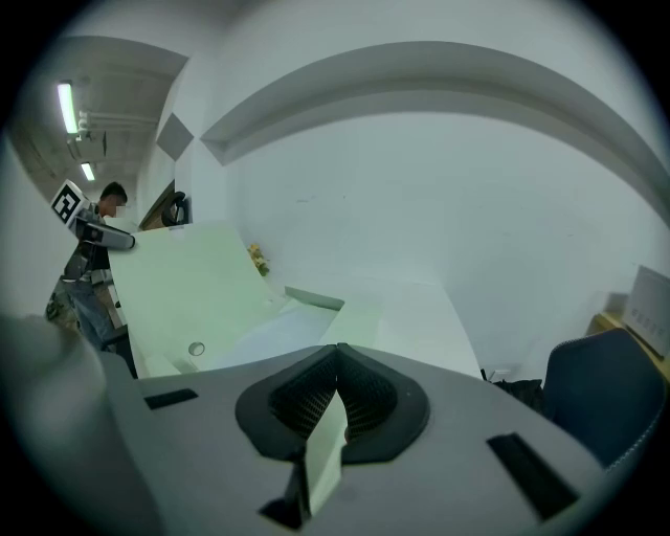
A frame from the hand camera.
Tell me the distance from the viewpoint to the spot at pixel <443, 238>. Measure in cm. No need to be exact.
42 cm
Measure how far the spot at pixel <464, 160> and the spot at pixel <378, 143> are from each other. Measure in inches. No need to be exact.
10 in
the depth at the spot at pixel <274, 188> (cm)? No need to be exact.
62 cm
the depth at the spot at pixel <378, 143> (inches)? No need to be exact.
16 in
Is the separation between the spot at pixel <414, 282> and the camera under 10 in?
no
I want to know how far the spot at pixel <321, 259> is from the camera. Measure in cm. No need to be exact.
61 cm
